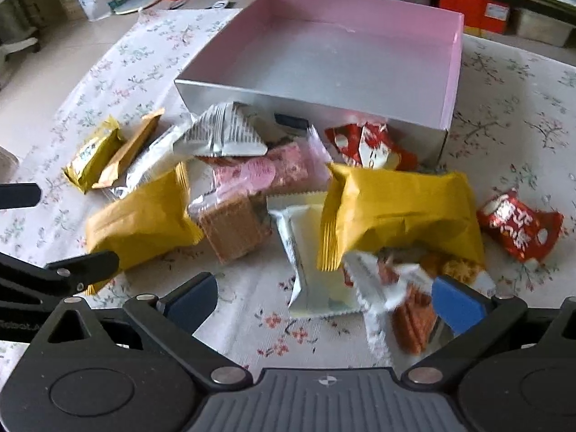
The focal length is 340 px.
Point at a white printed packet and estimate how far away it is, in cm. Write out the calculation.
Location: (321, 294)
Endpoints: (300, 193), (326, 316)
Size in the image = sqrt((326 - 300)^2 + (316 - 193)^2) = 126 px
Real size ≈ 8.4 cm
Depth = focal length * real size / size in the image = 340 * 8.4 / 126 = 22.7 cm
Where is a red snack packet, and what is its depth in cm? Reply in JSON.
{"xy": [527, 232], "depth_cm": 20.7}
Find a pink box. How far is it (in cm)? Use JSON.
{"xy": [323, 60], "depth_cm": 34.8}
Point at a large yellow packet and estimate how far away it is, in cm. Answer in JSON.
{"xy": [374, 208], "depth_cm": 19.6}
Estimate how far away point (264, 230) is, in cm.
23.6
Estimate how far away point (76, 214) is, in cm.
26.9
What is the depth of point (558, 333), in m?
0.06
